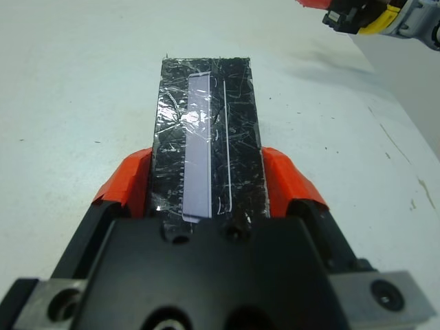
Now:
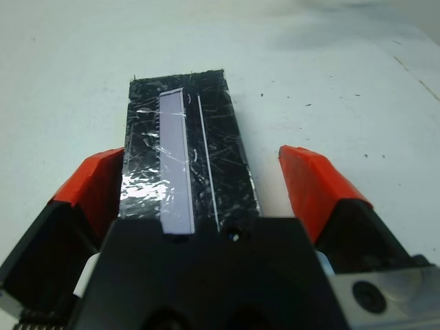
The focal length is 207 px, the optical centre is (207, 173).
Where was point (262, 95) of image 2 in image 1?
[268, 95]
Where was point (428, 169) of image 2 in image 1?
[362, 166]
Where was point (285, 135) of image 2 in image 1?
[275, 120]
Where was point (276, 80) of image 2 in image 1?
[280, 91]
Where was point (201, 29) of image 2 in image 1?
[240, 48]
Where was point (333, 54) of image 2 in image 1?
[324, 90]
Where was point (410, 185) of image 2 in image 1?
[346, 169]
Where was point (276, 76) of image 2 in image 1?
[281, 89]
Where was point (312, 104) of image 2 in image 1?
[299, 110]
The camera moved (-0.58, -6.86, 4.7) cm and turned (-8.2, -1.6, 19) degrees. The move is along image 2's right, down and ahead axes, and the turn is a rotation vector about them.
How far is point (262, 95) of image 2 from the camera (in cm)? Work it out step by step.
In image 1: (268, 95)
Lens distortion: small
With the camera's turn undone = (268, 95) rotated by (8.2, 1.6, -19) degrees = (243, 40)
Parallax in y = 40 − 95 = -55 px
Pixels from centre = 40 − 173 = -133 px
Depth = (focal length × move down − pixels from centre × move ahead) ÷ parallax = (207 × (-6.86) − (-133) × 4.7) ÷ (-55) = (-1420.02 − (-625.1)) ÷ (-55) = -794.92 ÷ (-55) = 14.5 cm
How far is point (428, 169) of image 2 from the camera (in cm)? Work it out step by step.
In image 1: (362, 166)
Lens distortion: too large to triangulate
Depth ≈ 11.3 cm
